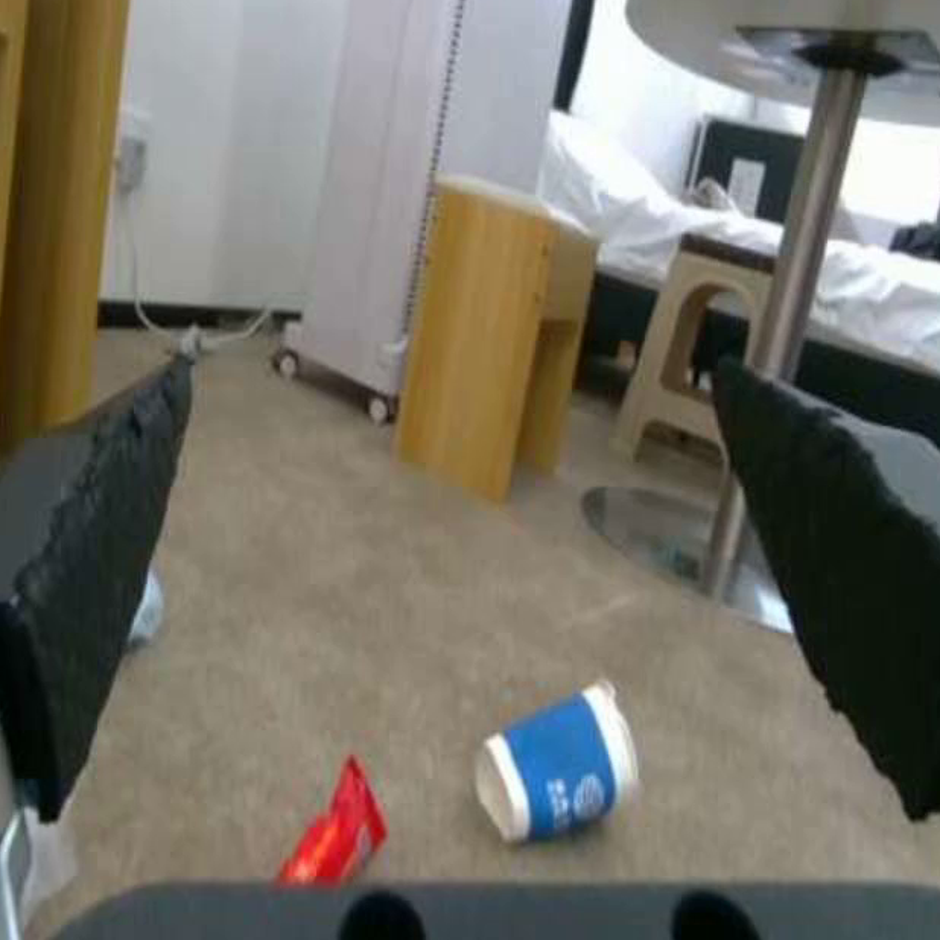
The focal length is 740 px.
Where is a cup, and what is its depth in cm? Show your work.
Pixel: (558, 768)
Endpoints: (483, 808), (630, 734)
Span in the image = sqrt((630 - 483)^2 + (808 - 734)^2) = 165 px
True span ≈ 13.2 cm
Depth = focal length * true span / span in the image = 740 * 13.2 / 165 = 59.2 cm
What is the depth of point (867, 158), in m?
4.575
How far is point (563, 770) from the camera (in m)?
0.603
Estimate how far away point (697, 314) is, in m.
2.114
